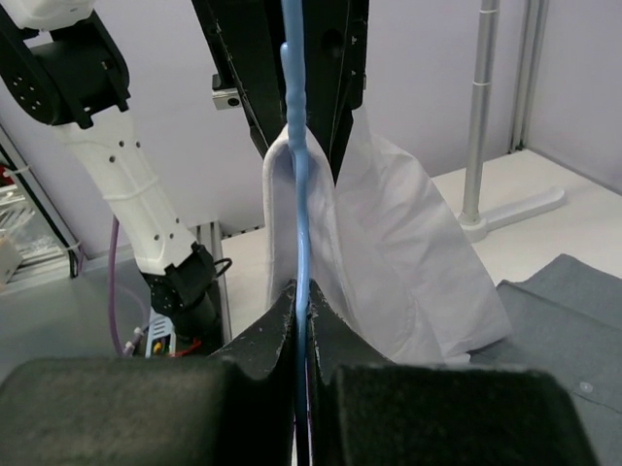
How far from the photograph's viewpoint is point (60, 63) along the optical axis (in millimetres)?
338

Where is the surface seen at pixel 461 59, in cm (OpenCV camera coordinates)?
(30.6, -36.0, 76.8)

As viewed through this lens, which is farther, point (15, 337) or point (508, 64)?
point (508, 64)

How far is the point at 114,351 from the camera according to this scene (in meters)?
0.57

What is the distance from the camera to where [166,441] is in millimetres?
30

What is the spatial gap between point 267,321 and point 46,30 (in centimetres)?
37.2

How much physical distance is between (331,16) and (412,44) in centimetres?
69.2

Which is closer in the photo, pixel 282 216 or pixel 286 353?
pixel 286 353

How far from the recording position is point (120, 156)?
401mm

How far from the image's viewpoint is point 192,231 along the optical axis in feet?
2.68

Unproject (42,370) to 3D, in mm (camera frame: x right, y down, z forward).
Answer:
(-24, 12, 34)

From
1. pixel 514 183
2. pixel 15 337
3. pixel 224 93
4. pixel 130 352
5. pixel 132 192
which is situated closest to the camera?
pixel 224 93

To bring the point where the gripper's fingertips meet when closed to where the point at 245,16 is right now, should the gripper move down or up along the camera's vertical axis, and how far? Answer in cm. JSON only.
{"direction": "up", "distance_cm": 9.7}

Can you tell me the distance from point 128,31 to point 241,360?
0.70m

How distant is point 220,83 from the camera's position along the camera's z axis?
192 millimetres

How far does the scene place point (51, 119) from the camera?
0.35 m

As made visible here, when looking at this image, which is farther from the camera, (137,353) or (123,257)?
(123,257)

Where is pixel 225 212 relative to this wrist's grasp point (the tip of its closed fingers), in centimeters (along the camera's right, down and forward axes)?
(-18.0, -7.2, 67.7)

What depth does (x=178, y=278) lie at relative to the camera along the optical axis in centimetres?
47.5

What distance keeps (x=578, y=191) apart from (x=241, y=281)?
634 mm

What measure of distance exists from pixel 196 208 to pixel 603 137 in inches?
31.49

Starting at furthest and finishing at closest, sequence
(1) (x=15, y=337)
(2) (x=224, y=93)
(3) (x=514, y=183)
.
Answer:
(3) (x=514, y=183) > (1) (x=15, y=337) > (2) (x=224, y=93)

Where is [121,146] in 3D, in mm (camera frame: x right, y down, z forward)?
(-201, -96, 402)

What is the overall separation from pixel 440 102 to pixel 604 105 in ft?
0.95

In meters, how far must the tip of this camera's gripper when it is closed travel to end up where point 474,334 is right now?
0.35

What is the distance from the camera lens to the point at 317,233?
15.2 cm

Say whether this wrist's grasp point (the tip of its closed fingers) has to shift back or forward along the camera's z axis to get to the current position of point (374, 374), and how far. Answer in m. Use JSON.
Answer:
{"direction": "back", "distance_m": 0.115}
